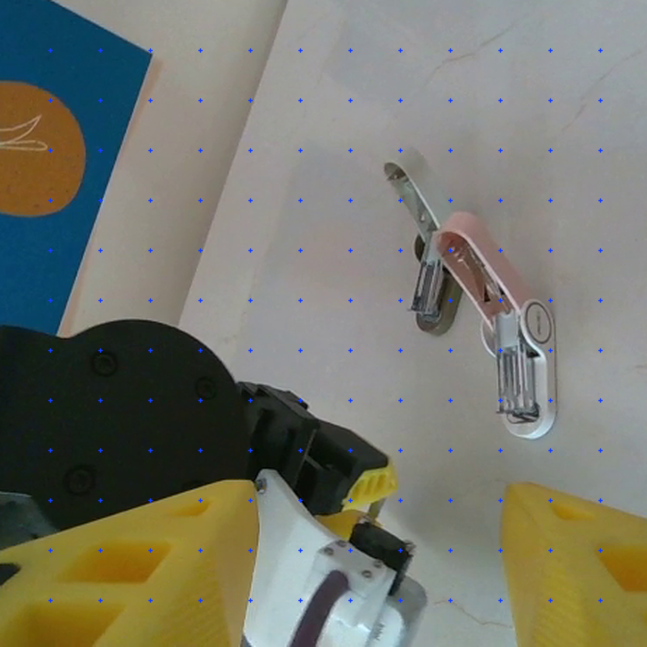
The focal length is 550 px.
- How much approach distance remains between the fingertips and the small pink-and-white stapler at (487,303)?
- 18.1 centimetres.
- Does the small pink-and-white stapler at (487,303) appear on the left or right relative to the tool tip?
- Right.
